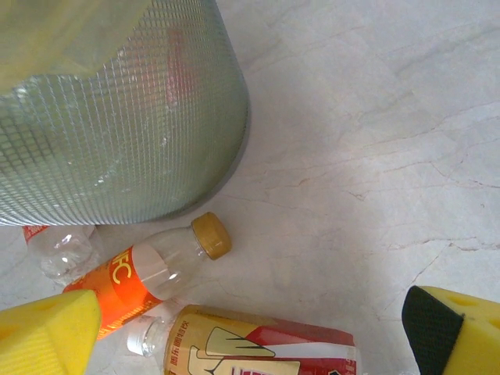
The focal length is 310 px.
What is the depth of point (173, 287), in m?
0.27
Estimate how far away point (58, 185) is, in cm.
13.8
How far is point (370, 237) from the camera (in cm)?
26.3
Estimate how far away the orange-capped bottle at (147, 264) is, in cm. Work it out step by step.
Real size: about 5.4 cm
Edges: (135, 244), (168, 298)
Size in the image = sqrt((168 - 135)^2 + (298 - 244)^2) = 63 px
Depth = focal length * real size / size in the image = 310 * 5.4 / 63 = 26.6 cm
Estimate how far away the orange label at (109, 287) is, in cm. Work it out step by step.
Real size: about 5.2 cm
Edges: (97, 268), (129, 320)
Size in the image = sqrt((129 - 97)^2 + (320 - 268)^2) = 61 px
Depth = focal length * real size / size in the image = 310 * 5.2 / 61 = 26.4 cm
